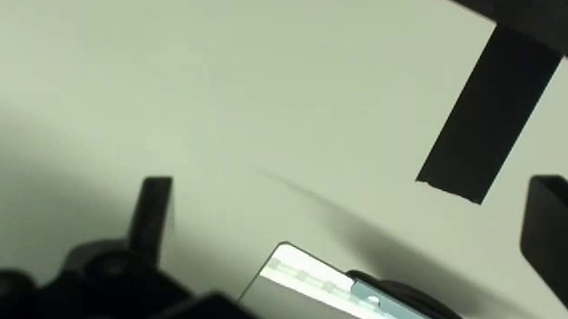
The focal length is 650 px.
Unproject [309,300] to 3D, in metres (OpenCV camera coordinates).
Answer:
(0.017, 0.101, 0.481)

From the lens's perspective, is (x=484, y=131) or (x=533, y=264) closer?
(x=533, y=264)

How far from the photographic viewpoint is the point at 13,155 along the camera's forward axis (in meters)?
0.42

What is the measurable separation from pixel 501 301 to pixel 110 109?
0.31 metres

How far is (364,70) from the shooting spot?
42.4 cm

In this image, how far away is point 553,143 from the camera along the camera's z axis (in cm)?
45.5

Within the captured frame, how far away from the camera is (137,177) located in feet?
1.43

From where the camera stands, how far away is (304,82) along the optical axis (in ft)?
1.39

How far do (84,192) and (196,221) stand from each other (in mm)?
80

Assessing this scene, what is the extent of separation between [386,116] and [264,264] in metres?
0.13

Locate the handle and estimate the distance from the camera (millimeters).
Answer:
(420, 299), 490 millimeters

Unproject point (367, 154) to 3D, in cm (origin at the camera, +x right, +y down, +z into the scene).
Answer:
(5.5, -0.4, 44.6)

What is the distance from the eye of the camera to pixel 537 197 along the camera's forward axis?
16.1 cm

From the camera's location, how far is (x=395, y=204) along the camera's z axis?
46.1 centimetres

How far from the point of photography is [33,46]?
39.7 centimetres

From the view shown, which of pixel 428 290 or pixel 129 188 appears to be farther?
pixel 428 290

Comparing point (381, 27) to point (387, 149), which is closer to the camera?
point (381, 27)

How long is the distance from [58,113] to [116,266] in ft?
1.07
